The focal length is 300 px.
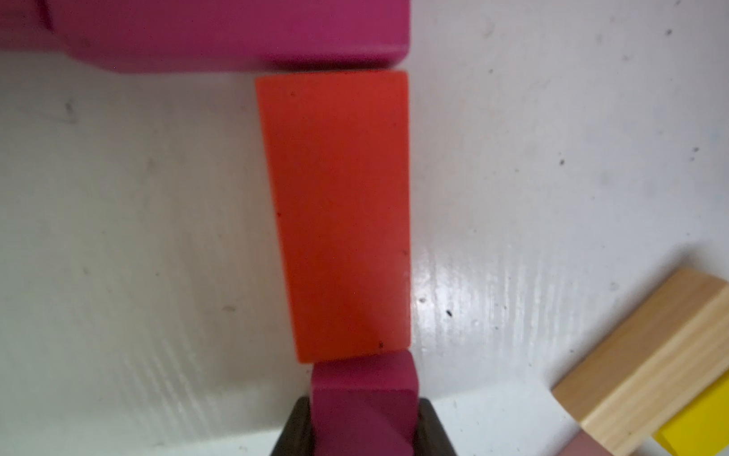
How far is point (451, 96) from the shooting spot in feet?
0.240

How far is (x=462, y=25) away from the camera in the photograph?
0.227 ft

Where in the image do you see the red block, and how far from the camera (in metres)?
[340, 209], 0.064 metres

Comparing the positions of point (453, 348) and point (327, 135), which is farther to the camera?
point (453, 348)

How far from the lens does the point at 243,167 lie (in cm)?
7.2

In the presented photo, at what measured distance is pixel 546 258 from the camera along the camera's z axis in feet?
0.293

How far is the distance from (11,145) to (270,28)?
62 millimetres

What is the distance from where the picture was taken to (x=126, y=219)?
0.071 m

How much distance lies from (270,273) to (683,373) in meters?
0.129

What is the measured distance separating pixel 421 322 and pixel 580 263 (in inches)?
2.03

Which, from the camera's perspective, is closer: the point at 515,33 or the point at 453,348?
the point at 515,33

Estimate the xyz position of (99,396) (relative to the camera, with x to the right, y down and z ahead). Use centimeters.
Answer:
(-7.4, 4.4, 8.2)

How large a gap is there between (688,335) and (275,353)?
0.402 feet

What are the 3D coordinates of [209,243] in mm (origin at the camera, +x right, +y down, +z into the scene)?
(-39, 4, 75)

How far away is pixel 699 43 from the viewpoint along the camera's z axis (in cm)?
7.7

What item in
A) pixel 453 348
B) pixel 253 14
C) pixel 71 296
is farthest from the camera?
pixel 453 348

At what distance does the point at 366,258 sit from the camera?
0.067 meters

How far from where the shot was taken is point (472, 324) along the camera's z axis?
9.3cm
